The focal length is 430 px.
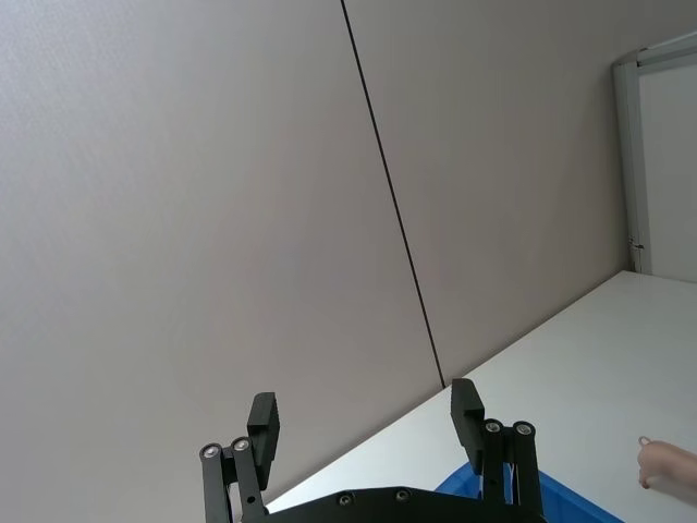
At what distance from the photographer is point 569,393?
529 mm

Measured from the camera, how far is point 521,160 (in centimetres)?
61.1

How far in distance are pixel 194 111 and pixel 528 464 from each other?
1.292ft

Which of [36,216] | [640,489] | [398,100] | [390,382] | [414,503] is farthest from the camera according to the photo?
[390,382]

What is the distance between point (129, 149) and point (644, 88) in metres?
0.69

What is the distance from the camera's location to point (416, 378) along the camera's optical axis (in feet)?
1.91

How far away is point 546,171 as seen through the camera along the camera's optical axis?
2.088 ft

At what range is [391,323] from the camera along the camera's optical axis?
21.66 inches

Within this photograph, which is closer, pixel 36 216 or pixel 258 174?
pixel 36 216

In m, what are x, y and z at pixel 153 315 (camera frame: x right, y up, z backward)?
(-0.191, -0.058, -0.413)

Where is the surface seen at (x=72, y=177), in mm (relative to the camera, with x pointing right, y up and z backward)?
(-240, 68, -367)

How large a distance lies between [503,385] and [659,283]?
1.115 ft

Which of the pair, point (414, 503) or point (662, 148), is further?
point (662, 148)

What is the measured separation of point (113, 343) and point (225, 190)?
7.09 inches

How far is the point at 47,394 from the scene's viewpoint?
380 millimetres

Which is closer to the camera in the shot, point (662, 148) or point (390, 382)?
point (390, 382)

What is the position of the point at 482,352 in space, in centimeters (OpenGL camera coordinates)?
(19.7, -14.4, -63.6)

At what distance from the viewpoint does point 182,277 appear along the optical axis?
0.42 m

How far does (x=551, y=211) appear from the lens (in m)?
0.66

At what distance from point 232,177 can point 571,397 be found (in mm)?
473

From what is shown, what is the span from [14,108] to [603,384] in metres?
0.67

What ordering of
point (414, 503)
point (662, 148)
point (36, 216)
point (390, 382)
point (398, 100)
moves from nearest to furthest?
1. point (414, 503)
2. point (36, 216)
3. point (398, 100)
4. point (390, 382)
5. point (662, 148)

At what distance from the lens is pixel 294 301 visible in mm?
482
